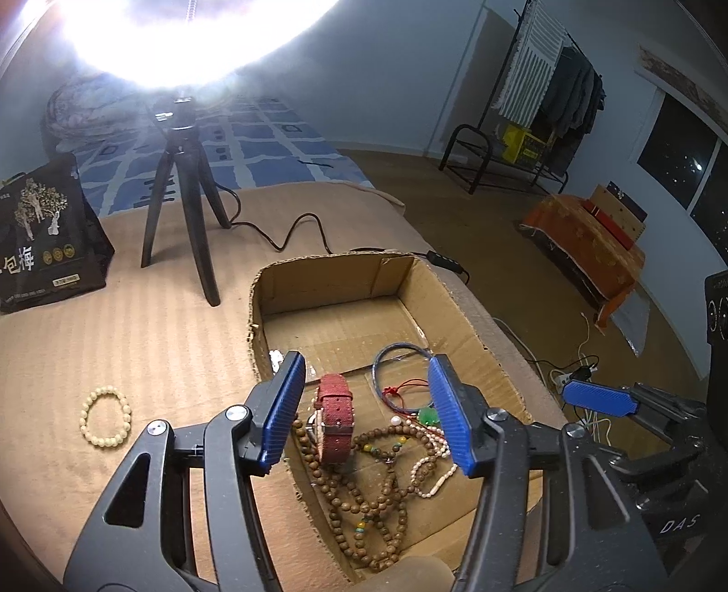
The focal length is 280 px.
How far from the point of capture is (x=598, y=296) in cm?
111.1

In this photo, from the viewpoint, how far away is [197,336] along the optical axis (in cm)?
23.5

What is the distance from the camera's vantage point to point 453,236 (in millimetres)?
1177

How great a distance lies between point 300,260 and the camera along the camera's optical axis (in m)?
0.241

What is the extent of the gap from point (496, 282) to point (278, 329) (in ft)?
3.211

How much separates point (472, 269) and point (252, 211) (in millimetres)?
888

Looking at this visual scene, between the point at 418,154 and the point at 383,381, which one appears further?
the point at 418,154

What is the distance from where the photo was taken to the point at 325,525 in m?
0.132

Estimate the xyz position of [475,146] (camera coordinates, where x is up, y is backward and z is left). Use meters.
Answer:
(1.020, -1.627, -0.769)

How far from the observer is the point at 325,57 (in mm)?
1092

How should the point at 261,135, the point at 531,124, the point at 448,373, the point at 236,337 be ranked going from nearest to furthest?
the point at 448,373
the point at 236,337
the point at 261,135
the point at 531,124

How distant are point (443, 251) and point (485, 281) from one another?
8.04 inches

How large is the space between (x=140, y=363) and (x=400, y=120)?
6.324 ft

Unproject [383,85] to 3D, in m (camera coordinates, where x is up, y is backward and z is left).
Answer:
(1.271, -1.363, -0.119)

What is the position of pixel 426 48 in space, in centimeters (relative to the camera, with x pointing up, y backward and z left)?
(152.8, -121.3, -38.7)

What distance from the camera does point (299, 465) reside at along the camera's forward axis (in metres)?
0.160

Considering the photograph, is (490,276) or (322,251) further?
(490,276)

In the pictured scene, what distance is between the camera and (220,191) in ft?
1.323

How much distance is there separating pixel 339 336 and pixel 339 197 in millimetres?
291

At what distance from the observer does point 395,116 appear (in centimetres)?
157.2

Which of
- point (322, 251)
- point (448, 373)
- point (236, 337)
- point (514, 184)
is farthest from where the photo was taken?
point (514, 184)

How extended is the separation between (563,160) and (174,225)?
261.1cm

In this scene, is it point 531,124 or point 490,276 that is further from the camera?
point 531,124
